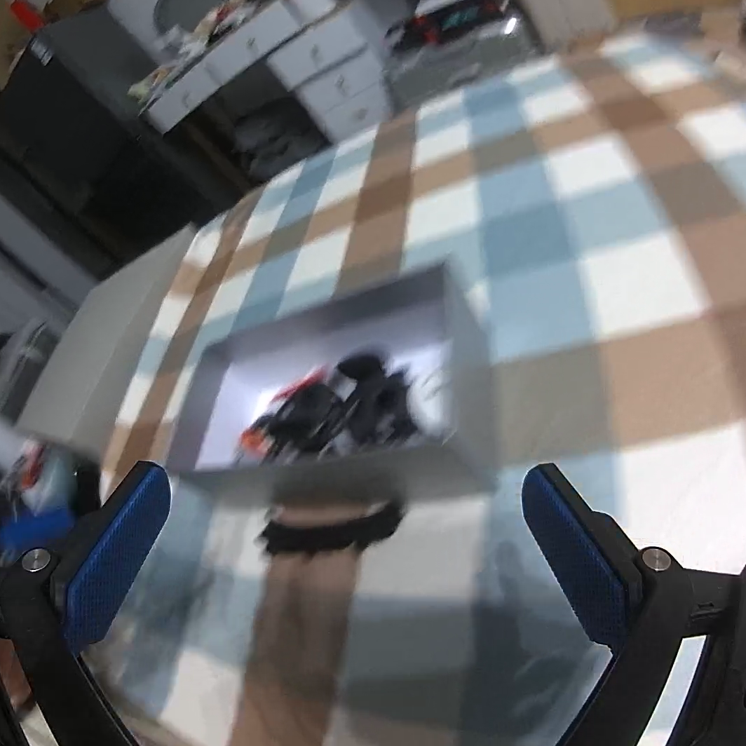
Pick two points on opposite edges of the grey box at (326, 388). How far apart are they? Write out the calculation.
Actual span ~ 10.9 cm
Edge pixels: (318, 305), (337, 501)
Span in pixels = sqrt((337 - 318)**2 + (501 - 305)**2) = 197 px
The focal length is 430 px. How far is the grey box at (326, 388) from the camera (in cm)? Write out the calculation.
Depth = focal length * actual span / span in pixels = 430 * 10.9 / 197 = 23.8 cm
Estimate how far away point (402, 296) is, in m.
0.23
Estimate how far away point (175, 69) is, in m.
1.37
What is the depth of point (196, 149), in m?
1.81
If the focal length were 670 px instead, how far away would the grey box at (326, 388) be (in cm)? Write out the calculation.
Depth = focal length * actual span / span in pixels = 670 * 10.9 / 197 = 37.1 cm
